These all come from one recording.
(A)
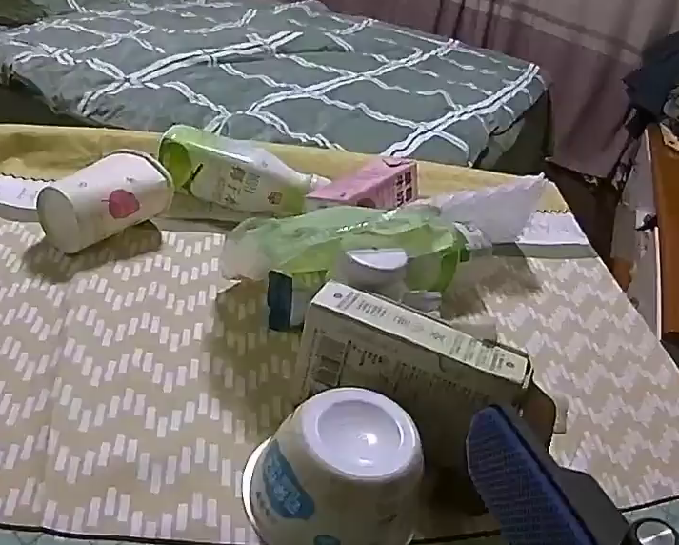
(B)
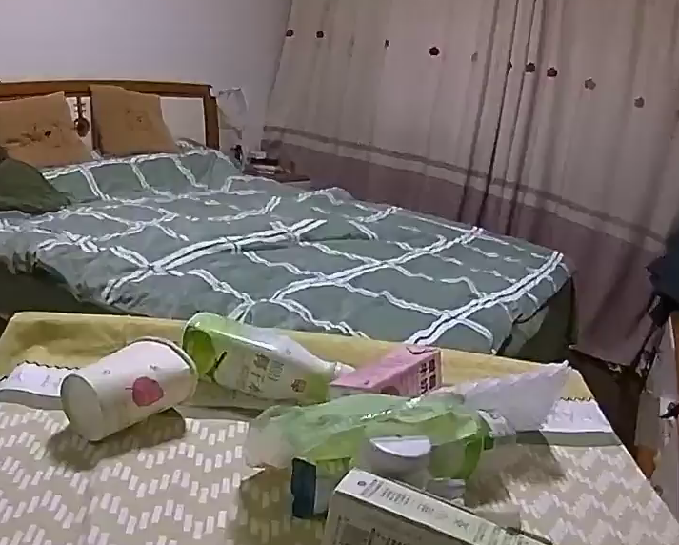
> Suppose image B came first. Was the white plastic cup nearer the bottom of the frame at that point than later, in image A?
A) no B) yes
B
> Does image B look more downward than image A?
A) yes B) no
B
